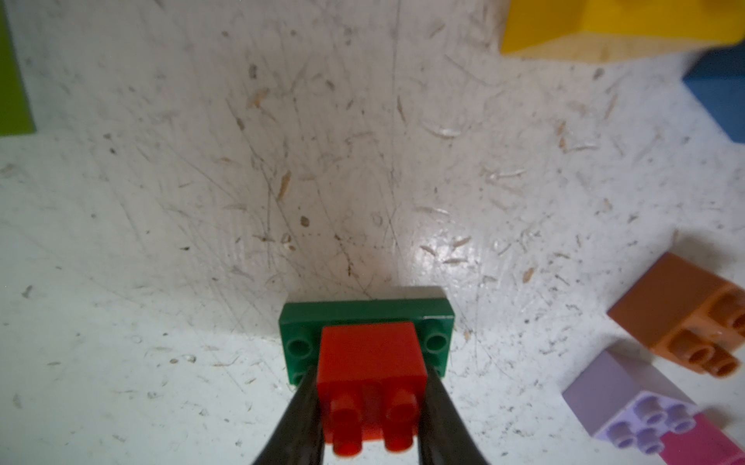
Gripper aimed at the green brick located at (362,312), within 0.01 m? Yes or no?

No.

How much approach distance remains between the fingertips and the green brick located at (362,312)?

9 mm ahead.

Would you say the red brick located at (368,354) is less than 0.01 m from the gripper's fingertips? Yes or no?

No.

